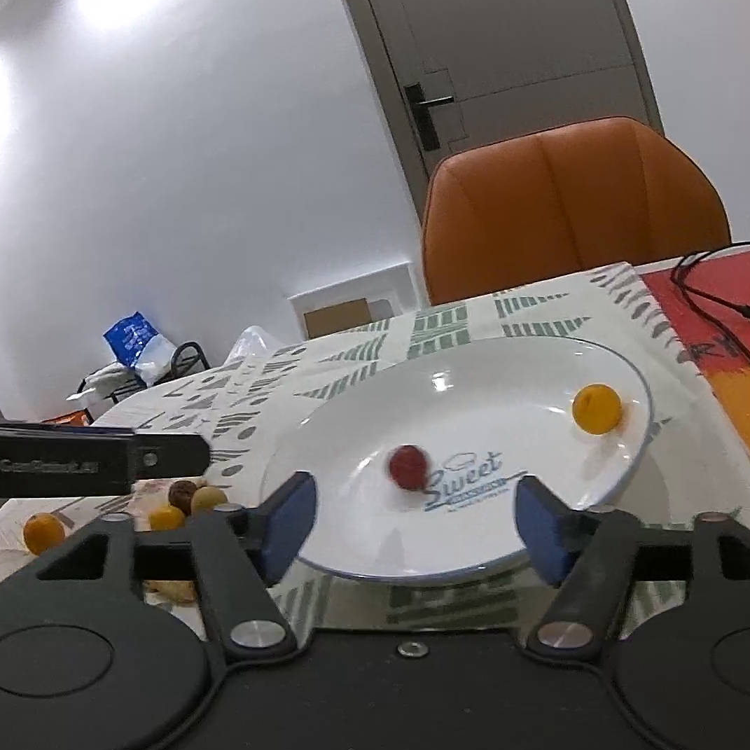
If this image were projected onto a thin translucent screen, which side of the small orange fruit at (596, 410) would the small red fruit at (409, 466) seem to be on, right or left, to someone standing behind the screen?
Right.

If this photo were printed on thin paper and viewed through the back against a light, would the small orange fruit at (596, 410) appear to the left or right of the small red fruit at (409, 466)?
Left.

